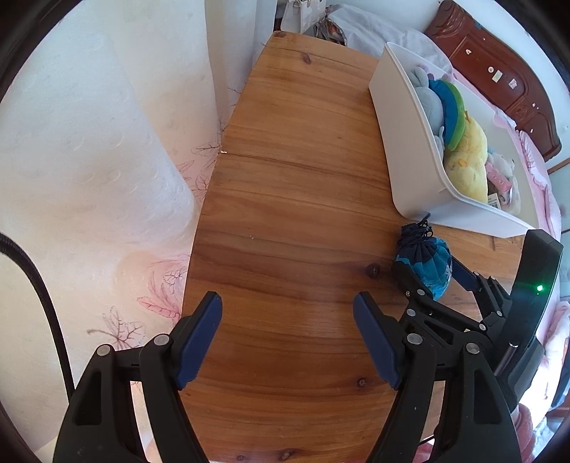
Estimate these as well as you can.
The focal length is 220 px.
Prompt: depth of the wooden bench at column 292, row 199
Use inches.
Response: 7.7 inches

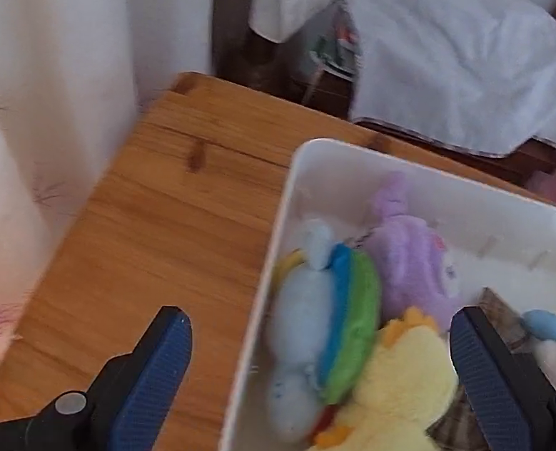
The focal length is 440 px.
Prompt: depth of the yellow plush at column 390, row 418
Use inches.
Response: 8.2 inches

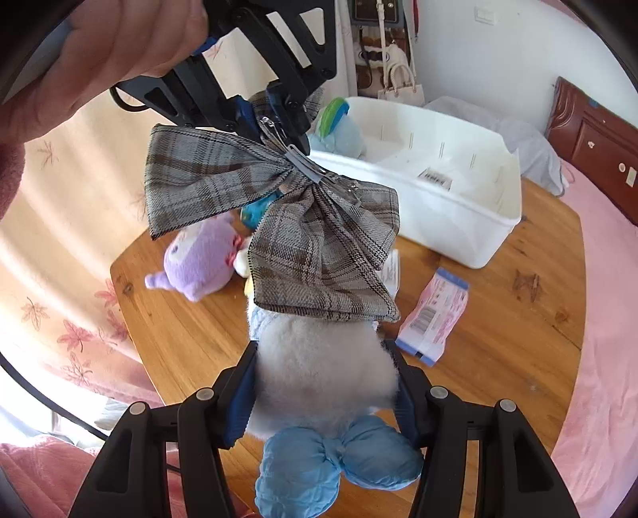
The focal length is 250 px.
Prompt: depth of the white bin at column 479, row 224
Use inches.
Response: 7.3 inches

